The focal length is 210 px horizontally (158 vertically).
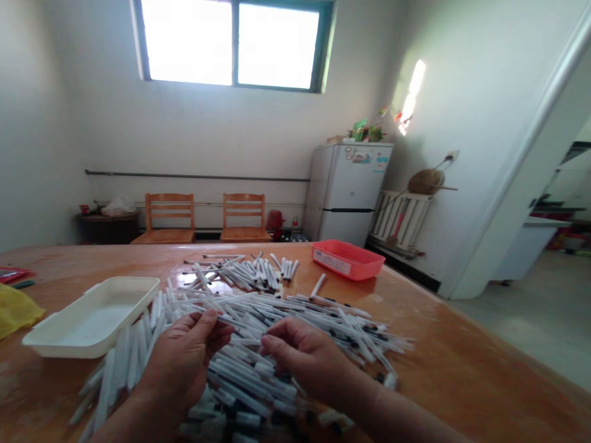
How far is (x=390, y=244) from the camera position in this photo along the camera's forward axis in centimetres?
240.4

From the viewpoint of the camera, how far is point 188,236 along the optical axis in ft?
5.779

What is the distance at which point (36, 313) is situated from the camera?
0.357 meters

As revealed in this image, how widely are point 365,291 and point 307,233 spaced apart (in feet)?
6.533

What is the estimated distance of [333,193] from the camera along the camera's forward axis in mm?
2141

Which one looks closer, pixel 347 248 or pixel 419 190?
pixel 347 248

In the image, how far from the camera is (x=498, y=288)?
2.473 meters

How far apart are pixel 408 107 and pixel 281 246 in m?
2.223

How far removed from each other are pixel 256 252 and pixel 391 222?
1944 millimetres

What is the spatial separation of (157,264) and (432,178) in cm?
208.9

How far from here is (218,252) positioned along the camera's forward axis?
751 mm

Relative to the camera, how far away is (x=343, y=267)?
64.7cm

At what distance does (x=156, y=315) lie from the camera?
0.364 m

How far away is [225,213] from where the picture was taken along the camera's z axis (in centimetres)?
214.9

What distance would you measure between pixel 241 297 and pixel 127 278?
28.5cm

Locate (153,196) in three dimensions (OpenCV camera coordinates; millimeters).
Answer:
(-1344, -312, 1797)

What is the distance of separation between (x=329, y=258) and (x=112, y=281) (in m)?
0.586

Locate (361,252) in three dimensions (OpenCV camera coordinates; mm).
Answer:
(219, 142, 773)

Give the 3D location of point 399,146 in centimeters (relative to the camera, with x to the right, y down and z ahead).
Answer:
(98.9, -97.4, 230.6)
